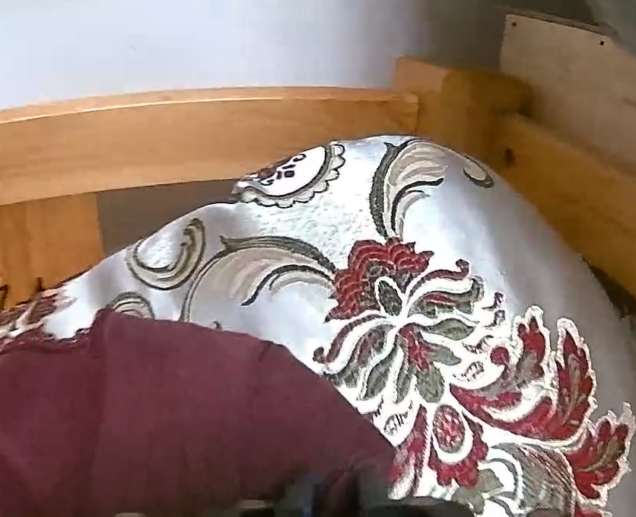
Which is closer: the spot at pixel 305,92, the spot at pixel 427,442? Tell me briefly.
Should be the spot at pixel 427,442.

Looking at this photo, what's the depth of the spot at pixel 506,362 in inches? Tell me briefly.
Depth: 7.2 inches.

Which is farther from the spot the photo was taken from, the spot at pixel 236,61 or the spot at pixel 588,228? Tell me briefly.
Probably the spot at pixel 236,61.

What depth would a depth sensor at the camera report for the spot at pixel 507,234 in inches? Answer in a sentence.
I'd say 8.5 inches.

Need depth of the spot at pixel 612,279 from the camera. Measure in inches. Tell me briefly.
Around 9.5 inches.

